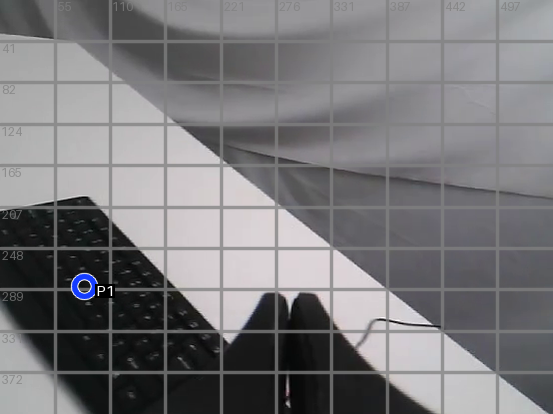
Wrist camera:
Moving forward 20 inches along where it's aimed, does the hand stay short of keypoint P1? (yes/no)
no

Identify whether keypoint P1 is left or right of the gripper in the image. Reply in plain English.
Compared with the jaws, keypoint P1 is off to the left.

